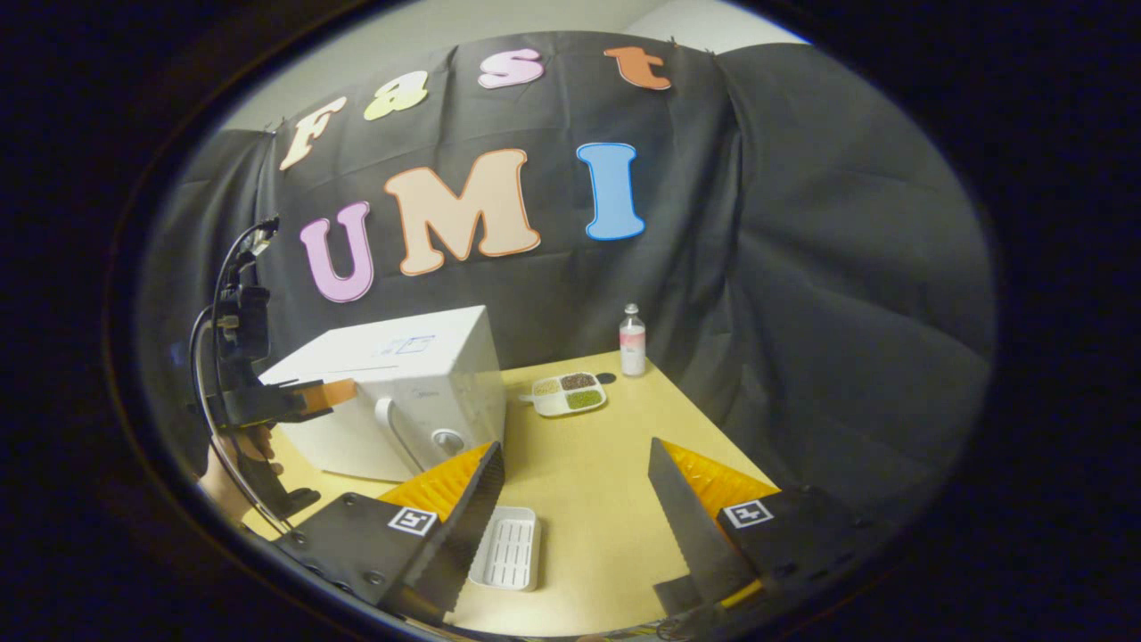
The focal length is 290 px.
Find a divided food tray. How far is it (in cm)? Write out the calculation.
Position in the image: (568, 393)
Endpoints: (528, 402), (603, 388)
Size in pixels = sqrt((603 - 528)**2 + (402 - 388)**2) = 76 px
True size ~ 16.4 cm
Distance from the camera = focal length * true size / size in pixels = 290 * 16.4 / 76 = 62.6 cm
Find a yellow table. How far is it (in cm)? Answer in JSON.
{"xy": [589, 481], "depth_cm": 37.1}
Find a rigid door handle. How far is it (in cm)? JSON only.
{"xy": [384, 410], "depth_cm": 26.5}
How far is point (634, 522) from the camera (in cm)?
28.3
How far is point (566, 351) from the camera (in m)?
0.785
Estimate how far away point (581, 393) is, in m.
0.596
